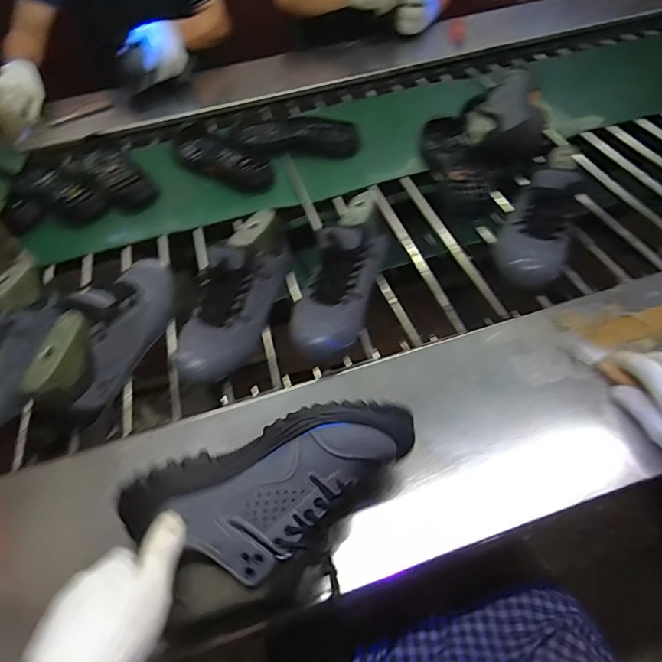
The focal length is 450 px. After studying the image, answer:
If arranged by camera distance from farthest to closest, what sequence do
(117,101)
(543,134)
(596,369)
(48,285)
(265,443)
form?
(117,101)
(543,134)
(48,285)
(596,369)
(265,443)

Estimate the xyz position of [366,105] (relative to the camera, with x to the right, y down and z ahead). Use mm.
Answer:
(93, -597, 1158)

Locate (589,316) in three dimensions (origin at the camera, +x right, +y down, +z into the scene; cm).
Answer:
(36.3, -2.3, 65.6)

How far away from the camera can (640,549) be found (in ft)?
3.79

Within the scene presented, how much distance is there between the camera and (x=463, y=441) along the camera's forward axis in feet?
2.00

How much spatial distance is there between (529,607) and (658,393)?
298mm

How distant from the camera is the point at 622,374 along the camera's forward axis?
566 mm

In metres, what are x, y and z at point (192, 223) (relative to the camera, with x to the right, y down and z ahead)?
(-0.270, -0.211, 0.849)

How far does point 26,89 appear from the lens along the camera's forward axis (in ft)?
3.35

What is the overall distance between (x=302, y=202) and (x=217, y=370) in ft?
1.37

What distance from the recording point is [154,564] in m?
0.38

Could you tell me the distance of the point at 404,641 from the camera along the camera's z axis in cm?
56.6

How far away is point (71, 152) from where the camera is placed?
1018 millimetres

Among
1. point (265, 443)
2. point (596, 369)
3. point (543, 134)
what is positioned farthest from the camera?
point (543, 134)

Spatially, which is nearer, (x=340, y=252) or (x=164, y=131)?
(x=340, y=252)

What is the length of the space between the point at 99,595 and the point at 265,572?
12.8cm

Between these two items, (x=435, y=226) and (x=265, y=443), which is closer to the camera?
(x=265, y=443)

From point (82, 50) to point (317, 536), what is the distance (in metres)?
1.49

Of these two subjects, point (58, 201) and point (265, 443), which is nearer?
point (265, 443)

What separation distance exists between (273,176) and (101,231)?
0.36 meters

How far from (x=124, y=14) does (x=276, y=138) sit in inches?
28.22

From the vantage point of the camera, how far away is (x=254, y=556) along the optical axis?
39.9cm

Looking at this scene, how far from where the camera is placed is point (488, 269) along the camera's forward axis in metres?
0.83
